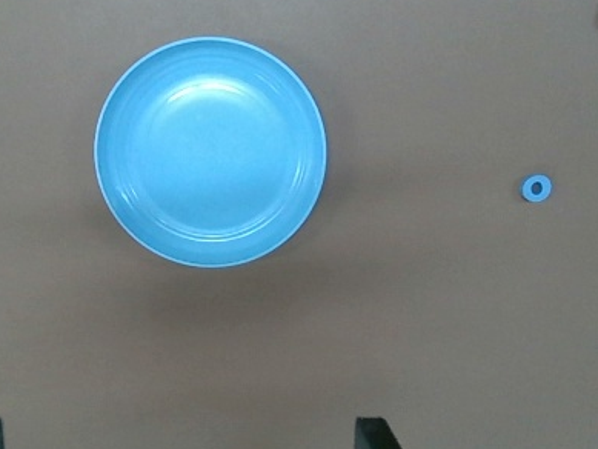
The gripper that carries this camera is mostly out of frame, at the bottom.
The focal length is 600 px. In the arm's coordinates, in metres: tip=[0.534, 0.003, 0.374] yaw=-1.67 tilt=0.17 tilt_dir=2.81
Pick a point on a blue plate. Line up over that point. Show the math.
Blue plate: pixel (211, 137)
Going straight down, the gripper lands at: (222, 168)
Offset right in the picture ~ -0.010 m
Offset up in the picture ~ 0.027 m
Picture right, in the arm's axes = (cos(yaw), sin(yaw)) = (cos(-1.67), sin(-1.67)) = (-0.099, -0.995)
Picture up, in the arm's axes = (-sin(yaw), cos(yaw)) = (0.995, -0.099)
Move = offset right * picture right + offset up * picture up = -0.010 * (-0.099, -0.995) + 0.027 * (0.995, -0.099) = (0.028, 0.007) m
New position = tip + move = (0.534, 0.003) + (0.028, 0.007) = (0.562, 0.010) m
Length of the move = sqrt(0.028**2 + 0.007**2) = 0.029 m
Already lined up (within 0.02 m)? 0.029 >= 0.02, so no
